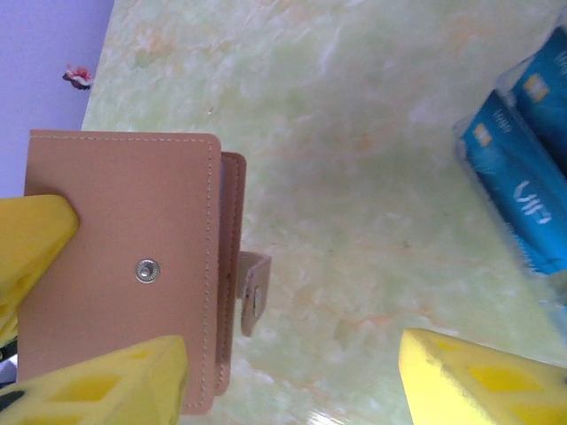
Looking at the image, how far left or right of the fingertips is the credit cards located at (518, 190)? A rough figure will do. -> 4 inches right.
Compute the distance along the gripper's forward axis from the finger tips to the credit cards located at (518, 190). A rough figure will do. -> Around 3 inches.
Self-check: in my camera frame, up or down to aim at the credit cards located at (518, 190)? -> Up.
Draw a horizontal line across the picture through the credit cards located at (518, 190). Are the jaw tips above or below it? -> Below.
